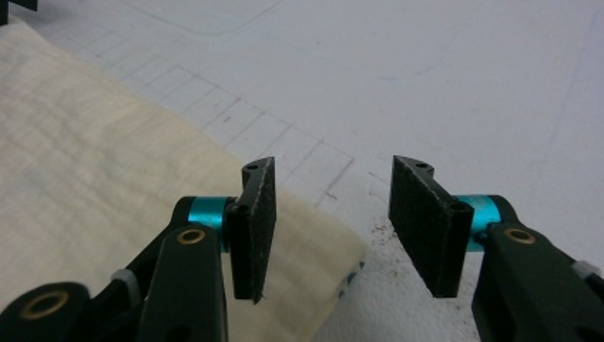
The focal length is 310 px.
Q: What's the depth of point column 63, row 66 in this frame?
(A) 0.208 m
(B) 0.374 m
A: (A) 0.208 m
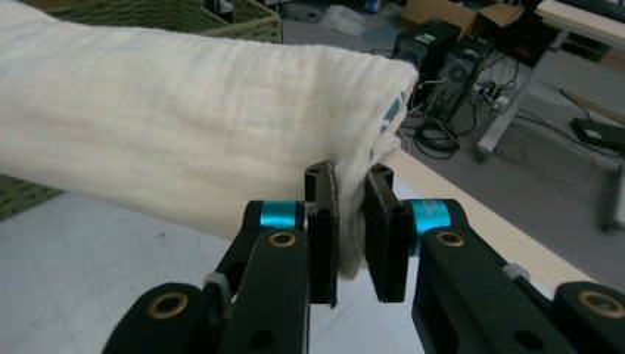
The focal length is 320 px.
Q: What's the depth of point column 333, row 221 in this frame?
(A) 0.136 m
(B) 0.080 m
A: (B) 0.080 m
